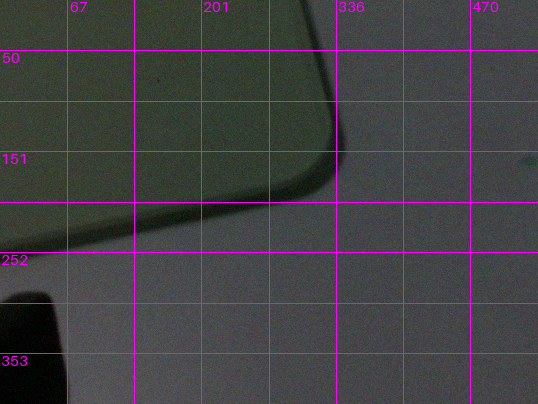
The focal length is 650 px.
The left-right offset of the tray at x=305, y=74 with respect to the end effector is 3 centimeters left.
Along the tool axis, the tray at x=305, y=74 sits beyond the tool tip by 27 centimeters.
